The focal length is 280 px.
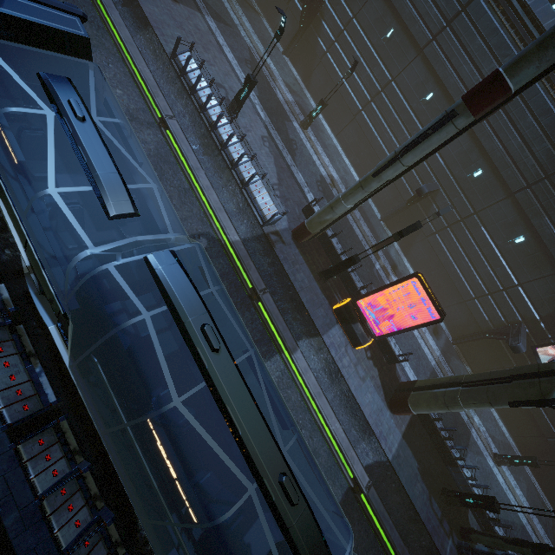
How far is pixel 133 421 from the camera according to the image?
15.2 ft

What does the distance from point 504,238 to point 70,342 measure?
2528cm

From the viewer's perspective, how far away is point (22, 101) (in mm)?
6766

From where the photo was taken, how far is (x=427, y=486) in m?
14.4

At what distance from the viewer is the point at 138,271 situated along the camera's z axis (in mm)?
6973

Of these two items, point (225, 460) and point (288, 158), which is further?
point (288, 158)

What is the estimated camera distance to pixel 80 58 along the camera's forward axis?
655cm

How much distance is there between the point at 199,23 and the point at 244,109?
7.07 m

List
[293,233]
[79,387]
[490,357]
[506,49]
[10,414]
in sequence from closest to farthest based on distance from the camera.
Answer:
1. [79,387]
2. [10,414]
3. [293,233]
4. [506,49]
5. [490,357]

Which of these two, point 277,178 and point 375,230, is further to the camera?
point 375,230

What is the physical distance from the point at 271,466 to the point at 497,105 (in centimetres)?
1287

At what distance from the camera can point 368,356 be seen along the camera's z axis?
1566 cm

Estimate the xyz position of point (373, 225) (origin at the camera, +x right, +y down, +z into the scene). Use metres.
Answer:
(7.95, -4.28, 23.02)

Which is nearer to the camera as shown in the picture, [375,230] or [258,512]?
[258,512]

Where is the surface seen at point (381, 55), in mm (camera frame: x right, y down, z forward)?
(8084, -17141, 21469)

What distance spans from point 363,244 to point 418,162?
942 cm

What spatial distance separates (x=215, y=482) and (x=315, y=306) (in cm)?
1009

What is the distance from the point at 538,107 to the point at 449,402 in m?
18.5

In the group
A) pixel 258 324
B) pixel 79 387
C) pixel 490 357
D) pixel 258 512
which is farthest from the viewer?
pixel 490 357

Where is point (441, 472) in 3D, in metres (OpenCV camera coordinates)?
(9.26, 10.97, 15.63)

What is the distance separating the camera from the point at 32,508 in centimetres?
614

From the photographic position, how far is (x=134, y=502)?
538 cm

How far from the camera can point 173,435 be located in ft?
16.6
